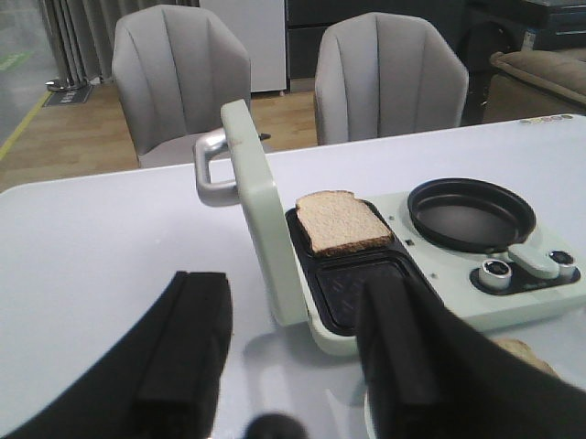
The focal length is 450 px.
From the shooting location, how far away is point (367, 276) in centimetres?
53.4

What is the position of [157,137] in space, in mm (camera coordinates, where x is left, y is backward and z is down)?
(509, -1677, -229)

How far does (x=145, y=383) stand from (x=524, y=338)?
21.77 inches

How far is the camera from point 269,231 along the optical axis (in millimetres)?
358

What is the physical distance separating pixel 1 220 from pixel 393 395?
84.9 centimetres

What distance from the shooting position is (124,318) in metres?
0.568

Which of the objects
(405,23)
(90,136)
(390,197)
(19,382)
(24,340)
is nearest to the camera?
(19,382)

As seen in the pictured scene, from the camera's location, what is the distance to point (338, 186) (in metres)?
0.823

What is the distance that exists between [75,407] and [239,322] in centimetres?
49.7

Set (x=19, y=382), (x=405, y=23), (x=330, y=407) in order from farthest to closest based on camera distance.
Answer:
(x=405, y=23), (x=19, y=382), (x=330, y=407)

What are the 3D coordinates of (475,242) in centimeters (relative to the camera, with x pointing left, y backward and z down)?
(-22.2, -55.0, 5.3)

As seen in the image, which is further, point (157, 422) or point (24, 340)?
point (24, 340)

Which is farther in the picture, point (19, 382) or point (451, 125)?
point (451, 125)

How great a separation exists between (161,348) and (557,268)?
0.500 m

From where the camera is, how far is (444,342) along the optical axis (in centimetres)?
8.2

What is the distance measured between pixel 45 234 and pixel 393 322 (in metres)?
0.757

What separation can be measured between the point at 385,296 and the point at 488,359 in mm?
31

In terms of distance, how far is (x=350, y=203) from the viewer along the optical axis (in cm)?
63.8

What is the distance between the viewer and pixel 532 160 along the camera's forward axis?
89.3 cm

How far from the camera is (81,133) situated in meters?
3.013

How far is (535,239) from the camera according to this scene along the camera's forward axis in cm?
58.6

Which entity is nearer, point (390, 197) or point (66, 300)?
point (66, 300)

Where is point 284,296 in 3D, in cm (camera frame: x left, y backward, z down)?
(0.8, -39.9, 8.7)
